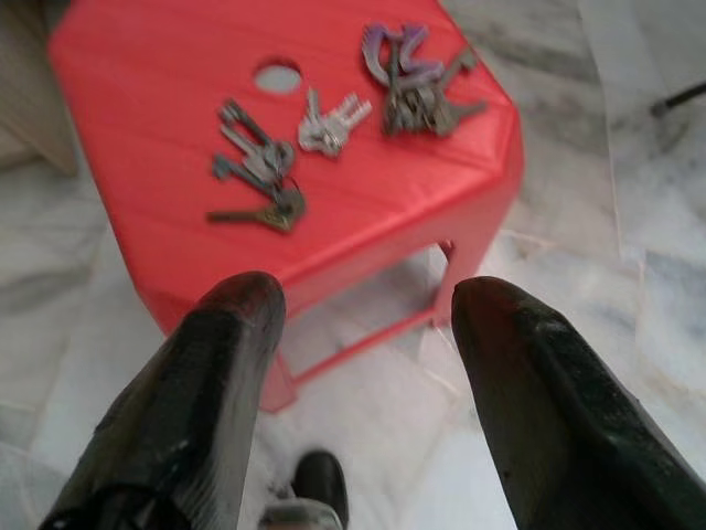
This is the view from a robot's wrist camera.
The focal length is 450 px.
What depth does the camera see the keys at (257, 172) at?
10.1in.
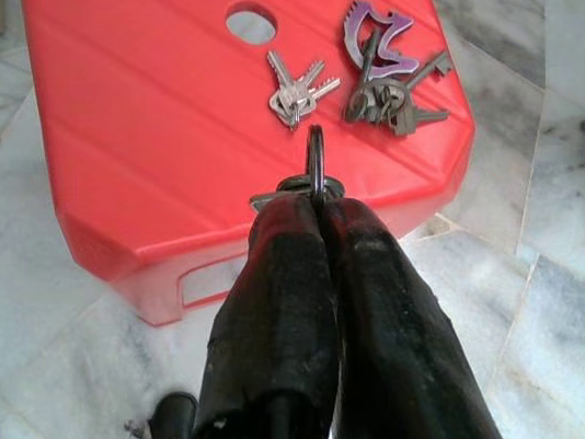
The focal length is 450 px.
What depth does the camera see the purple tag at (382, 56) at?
10.7in.
